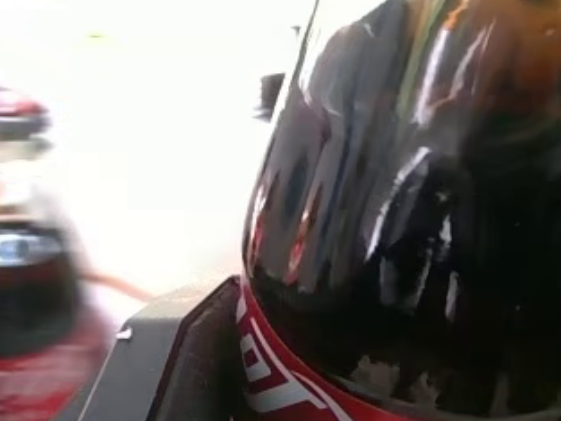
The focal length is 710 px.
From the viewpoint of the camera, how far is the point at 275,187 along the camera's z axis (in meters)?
0.077

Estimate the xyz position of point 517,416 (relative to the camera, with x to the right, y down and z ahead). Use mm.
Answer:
(24, 21, 68)

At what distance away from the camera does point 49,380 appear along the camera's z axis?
0.757 feet

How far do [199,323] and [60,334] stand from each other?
0.168 m

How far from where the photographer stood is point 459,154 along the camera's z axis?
0.064 meters

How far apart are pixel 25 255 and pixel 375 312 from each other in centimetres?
18.1

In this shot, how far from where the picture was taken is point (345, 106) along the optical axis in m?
0.069

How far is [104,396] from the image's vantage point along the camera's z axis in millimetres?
70

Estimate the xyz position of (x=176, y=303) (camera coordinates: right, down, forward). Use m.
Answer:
(-0.012, 0.011, 0.086)

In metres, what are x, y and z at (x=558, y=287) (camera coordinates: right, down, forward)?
(0.027, 0.007, 0.066)

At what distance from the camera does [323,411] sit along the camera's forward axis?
2.88 inches

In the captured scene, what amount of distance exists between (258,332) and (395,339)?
18 mm

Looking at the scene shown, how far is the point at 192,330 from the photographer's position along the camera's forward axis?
0.079m

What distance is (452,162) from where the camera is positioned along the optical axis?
64 mm

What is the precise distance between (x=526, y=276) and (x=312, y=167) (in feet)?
0.077

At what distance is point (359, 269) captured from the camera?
0.224ft
